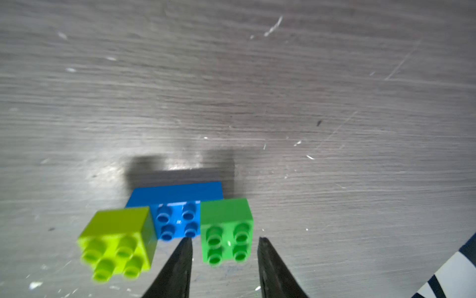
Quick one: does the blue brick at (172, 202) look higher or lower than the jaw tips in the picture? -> Higher.
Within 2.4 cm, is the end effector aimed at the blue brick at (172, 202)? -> No.
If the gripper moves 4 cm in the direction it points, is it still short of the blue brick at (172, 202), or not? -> No.
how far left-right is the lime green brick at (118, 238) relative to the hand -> Left 6.1 cm.
